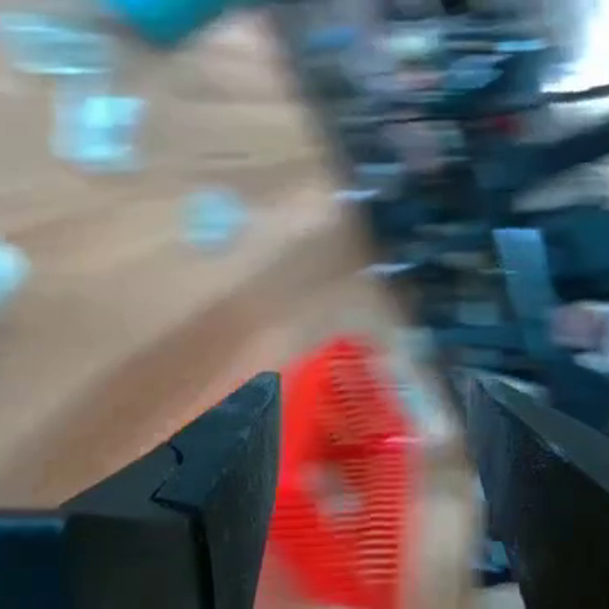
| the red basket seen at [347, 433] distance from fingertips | 31.3 cm |
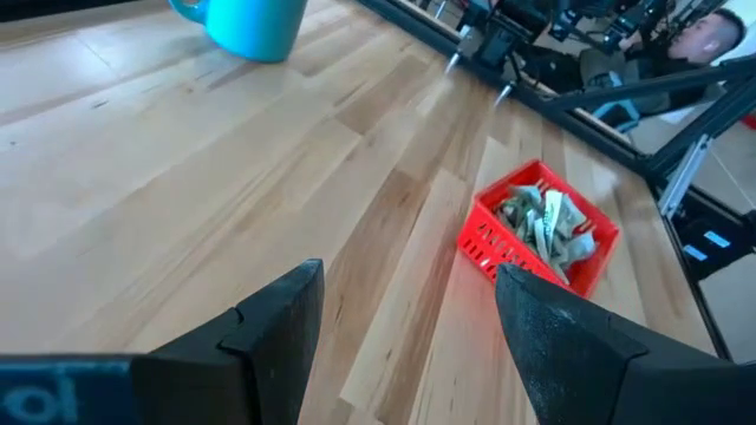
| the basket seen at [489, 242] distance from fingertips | 22.5 cm |
